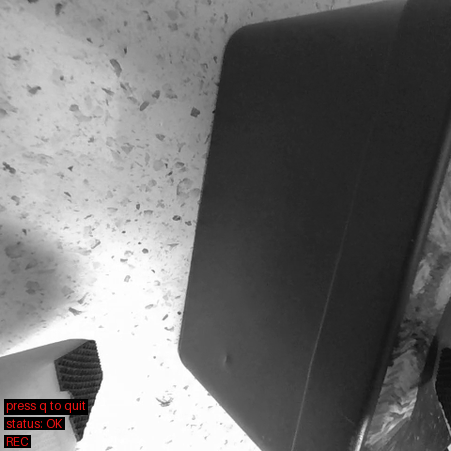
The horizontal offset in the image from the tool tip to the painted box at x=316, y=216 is 11 millimeters right.
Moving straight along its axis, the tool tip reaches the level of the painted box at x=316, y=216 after 7 millimeters.
